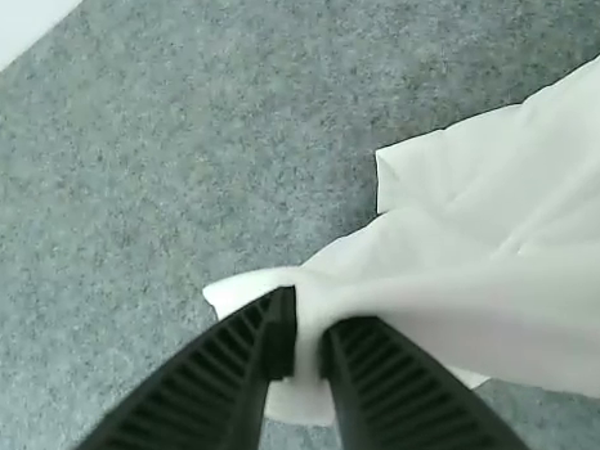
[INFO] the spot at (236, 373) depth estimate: 0.10 m
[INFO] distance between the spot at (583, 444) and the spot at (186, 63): 0.32 m
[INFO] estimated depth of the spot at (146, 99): 0.40 m
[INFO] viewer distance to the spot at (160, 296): 0.36 m
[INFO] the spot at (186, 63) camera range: 0.39 m
